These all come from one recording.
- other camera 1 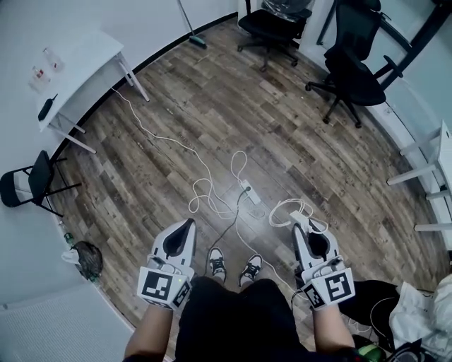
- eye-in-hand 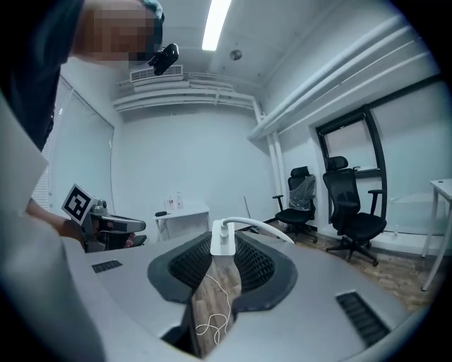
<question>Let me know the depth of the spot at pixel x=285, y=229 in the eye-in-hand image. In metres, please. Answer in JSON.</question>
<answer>{"answer_m": 1.89}</answer>
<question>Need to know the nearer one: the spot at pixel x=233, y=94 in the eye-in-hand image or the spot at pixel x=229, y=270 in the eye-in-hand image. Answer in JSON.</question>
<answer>{"answer": "spot at pixel x=229, y=270 in the eye-in-hand image"}</answer>
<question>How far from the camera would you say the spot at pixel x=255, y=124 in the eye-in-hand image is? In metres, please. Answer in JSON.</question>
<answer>{"answer_m": 2.53}</answer>
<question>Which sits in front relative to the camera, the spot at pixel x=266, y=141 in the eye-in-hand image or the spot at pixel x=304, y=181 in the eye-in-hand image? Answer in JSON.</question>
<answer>{"answer": "spot at pixel x=304, y=181 in the eye-in-hand image"}</answer>
